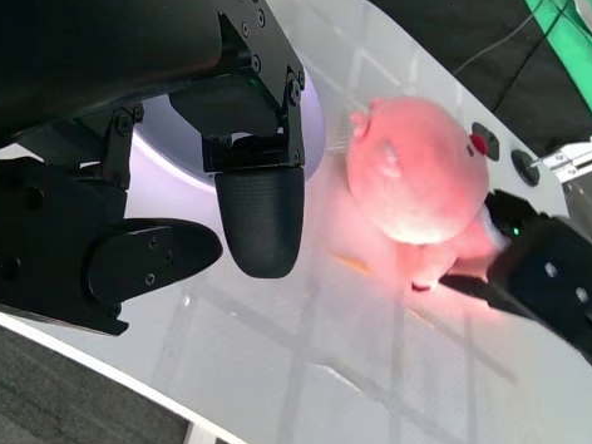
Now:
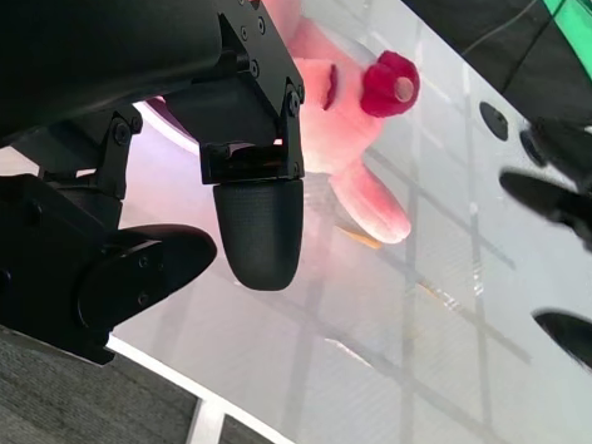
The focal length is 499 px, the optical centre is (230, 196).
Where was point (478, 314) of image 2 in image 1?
[466, 337]
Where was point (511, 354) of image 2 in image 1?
[497, 375]
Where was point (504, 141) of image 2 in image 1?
[495, 161]
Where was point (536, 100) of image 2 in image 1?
[528, 116]
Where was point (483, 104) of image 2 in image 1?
[475, 125]
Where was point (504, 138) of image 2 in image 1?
[495, 158]
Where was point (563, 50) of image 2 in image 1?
[555, 69]
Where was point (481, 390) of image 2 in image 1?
[467, 411]
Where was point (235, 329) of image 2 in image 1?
[230, 358]
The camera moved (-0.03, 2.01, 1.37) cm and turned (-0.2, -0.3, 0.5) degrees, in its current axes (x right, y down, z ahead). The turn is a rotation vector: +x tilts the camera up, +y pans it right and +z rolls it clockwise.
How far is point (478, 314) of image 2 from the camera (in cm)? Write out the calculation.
In image 1: (466, 337)
Lens distortion: small
Corrected for the turn = (466, 337) rotated by (0.2, 0.3, -0.5) degrees = (470, 333)
Parallax in y = 333 - 314 = 19 px
Pixels from centre = 333 - 196 = 137 px
Depth = (focal length * move down - pixels from centre * move ahead) / parallax = (499 * 2.01 - 137 * 1.37) / 19 = (1002.99 - 187.69) / 19 = 815.3 / 19 = 42.9 cm
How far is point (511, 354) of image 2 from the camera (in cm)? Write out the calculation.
In image 1: (497, 375)
Lens distortion: small
Corrected for the turn = (497, 375) rotated by (0.2, 0.3, -0.5) degrees = (502, 371)
Parallax in y = 371 - 354 = 17 px
Pixels from centre = 371 - 196 = 175 px
Depth = (focal length * move down - pixels from centre * move ahead) / parallax = (499 * 2.01 - 175 * 1.37) / 17 = (1002.99 - 239.75) / 17 = 763.24 / 17 = 44.9 cm
